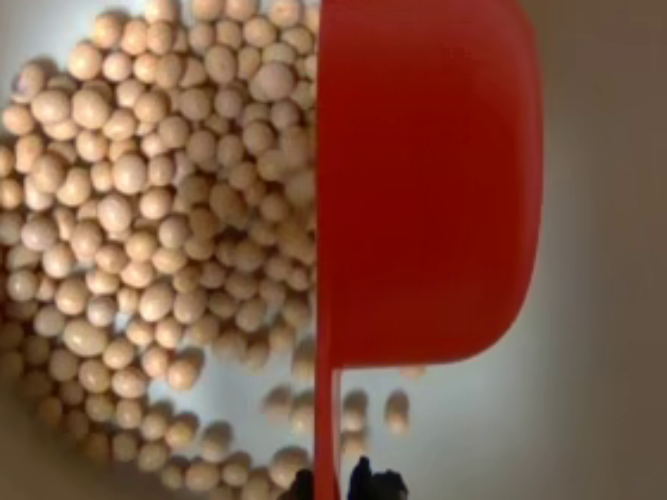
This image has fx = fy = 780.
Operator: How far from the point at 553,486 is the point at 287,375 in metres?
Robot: 0.063 m
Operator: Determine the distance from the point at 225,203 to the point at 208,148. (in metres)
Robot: 0.012 m
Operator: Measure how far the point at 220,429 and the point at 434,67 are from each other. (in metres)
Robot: 0.107 m
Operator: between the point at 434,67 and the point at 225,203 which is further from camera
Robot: the point at 225,203
